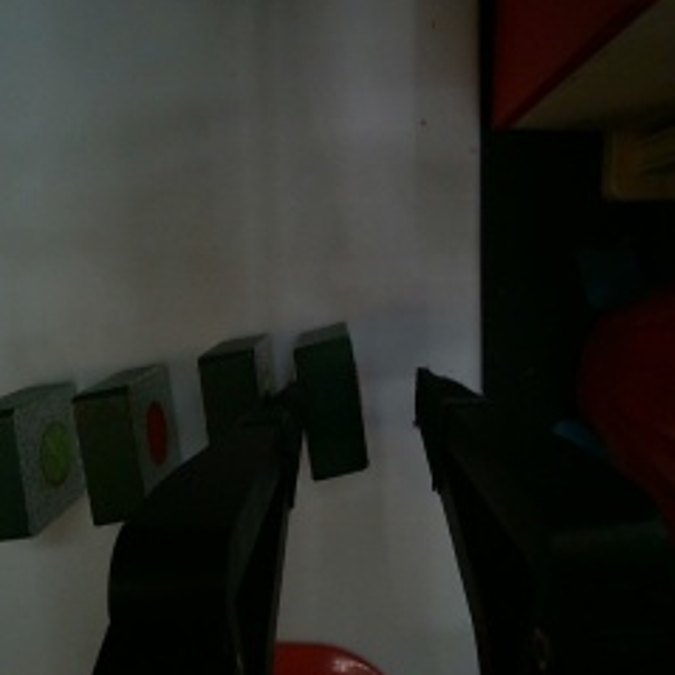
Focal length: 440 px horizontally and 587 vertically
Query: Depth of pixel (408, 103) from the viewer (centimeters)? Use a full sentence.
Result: Pixel (408, 103) has a depth from the camera of 17.5 cm.
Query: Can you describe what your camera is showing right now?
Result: In dim light, two dark gripper fingers reach over a pale surface where four dark blocks stand in a row, with some red objects at the edges of the view.
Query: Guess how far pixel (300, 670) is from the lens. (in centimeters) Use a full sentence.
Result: The range from the camera to pixel (300, 670) is 19.3 cm.
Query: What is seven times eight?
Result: Fifty-six
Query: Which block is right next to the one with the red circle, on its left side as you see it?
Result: The block with the yellow-green circle
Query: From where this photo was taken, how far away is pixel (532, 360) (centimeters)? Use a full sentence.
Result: In this image, the depth of pixel (532, 360) is roughly 17.9 cm.
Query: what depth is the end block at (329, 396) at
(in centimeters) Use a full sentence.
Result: Looking through the camera, the end block at (329, 396) is about 15.7 cm away.
